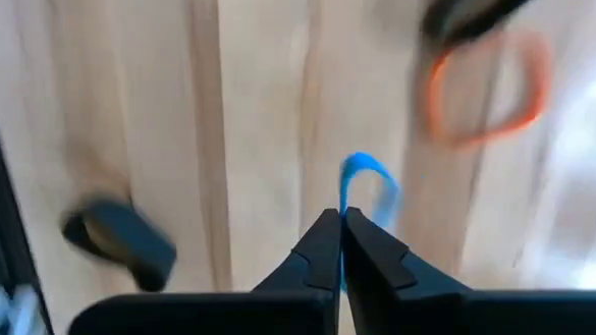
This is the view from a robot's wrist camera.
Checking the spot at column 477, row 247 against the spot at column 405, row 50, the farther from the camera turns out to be the spot at column 477, row 247.
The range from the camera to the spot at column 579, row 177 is 18 cm.
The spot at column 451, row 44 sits 14 cm from the camera.
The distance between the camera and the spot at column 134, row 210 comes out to 16 cm.
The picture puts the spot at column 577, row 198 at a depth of 18 cm.
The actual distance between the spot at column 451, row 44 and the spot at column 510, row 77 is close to 4 cm.
